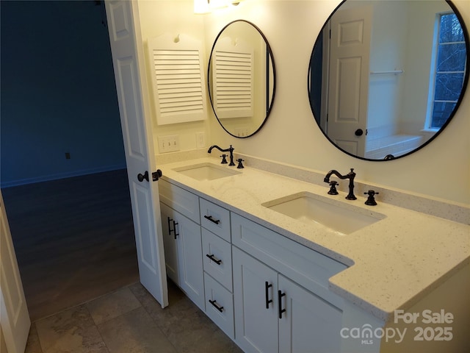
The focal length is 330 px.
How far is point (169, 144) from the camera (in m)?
2.488
